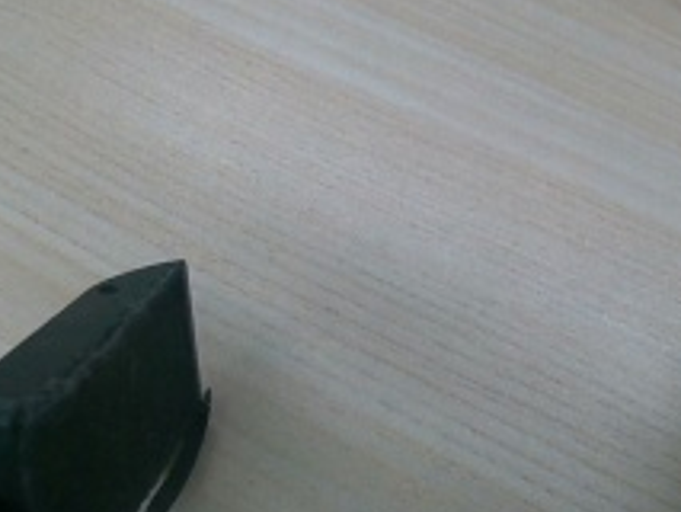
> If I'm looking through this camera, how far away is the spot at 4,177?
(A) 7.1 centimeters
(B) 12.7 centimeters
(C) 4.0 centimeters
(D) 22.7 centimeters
B
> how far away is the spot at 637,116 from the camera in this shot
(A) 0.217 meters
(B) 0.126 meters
B
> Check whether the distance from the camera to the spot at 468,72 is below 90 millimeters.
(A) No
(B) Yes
A
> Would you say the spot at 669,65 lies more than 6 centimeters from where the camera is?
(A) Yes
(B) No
A
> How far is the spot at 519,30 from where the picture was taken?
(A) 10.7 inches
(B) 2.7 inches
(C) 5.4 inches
C
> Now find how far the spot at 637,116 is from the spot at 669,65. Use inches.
0.6 inches
